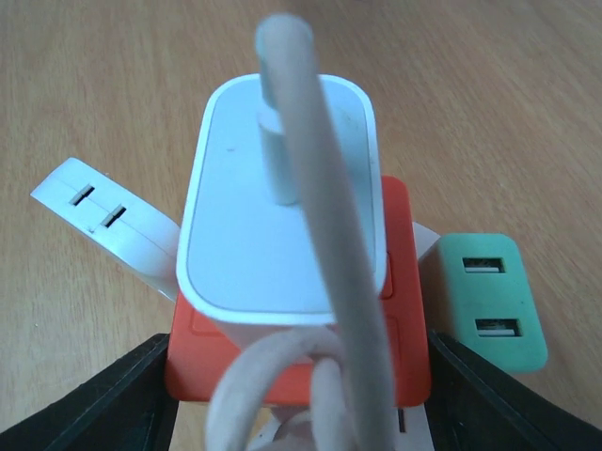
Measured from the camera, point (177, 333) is 85 mm away.
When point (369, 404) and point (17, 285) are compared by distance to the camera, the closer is point (369, 404).
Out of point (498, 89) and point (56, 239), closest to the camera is point (56, 239).
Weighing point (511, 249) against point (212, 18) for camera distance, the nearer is point (511, 249).
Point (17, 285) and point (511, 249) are 210 mm apart.
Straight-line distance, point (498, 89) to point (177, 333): 253 mm.
